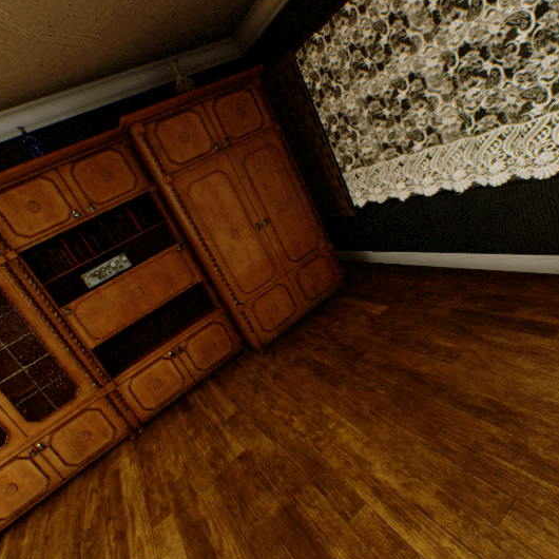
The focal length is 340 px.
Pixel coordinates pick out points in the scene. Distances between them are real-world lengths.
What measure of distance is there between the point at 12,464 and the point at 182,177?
2.86m

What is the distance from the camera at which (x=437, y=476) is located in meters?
1.80

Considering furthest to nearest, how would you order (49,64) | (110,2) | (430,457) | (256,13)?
1. (256,13)
2. (49,64)
3. (110,2)
4. (430,457)

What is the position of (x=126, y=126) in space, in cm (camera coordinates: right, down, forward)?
(-131, -131, 280)

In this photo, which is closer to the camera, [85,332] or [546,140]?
[85,332]

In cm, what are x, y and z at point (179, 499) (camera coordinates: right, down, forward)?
(-70, 153, 241)

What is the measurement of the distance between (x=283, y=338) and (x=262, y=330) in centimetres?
28

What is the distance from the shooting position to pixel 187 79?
10.6 feet

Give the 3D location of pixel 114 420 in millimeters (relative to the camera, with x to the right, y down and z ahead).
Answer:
(-1576, 1335, 3227)

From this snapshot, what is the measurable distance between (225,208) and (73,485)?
2.90 m

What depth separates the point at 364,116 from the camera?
3.45 meters

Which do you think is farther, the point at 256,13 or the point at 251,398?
the point at 256,13

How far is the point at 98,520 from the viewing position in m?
2.57

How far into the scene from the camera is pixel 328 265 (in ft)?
13.0

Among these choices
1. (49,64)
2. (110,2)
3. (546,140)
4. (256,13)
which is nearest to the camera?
(110,2)

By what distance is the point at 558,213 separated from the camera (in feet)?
8.14

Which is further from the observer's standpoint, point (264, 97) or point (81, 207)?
point (264, 97)

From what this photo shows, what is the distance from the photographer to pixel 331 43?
10.6 ft

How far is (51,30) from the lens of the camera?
226 centimetres

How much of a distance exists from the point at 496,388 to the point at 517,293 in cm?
102

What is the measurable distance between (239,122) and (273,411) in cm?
270

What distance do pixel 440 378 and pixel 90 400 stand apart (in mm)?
2965

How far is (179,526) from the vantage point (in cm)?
221
